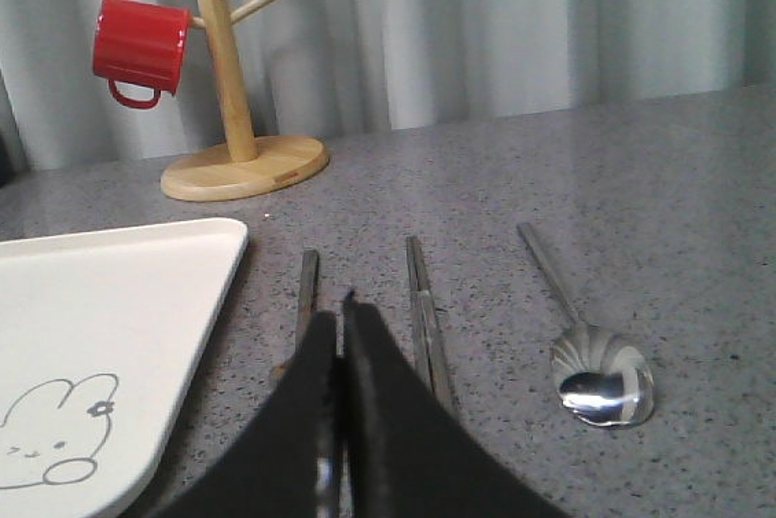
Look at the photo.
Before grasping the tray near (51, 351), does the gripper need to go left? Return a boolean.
True

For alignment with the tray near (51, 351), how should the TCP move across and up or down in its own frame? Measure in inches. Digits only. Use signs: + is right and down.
(-5.9, 5.5)

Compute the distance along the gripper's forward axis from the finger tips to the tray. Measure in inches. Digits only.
7.9

